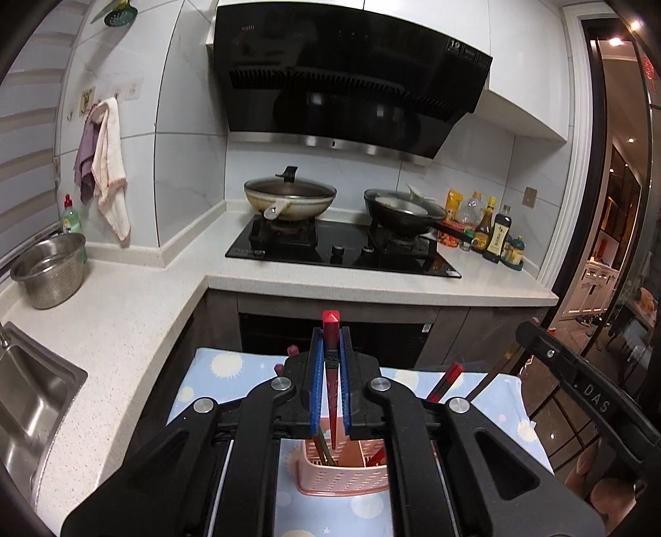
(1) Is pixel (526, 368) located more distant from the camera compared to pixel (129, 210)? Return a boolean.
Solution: True
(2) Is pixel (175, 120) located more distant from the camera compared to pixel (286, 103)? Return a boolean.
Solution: False
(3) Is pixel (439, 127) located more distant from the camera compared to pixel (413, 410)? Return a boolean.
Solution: True
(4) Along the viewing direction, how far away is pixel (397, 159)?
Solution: 1059 mm
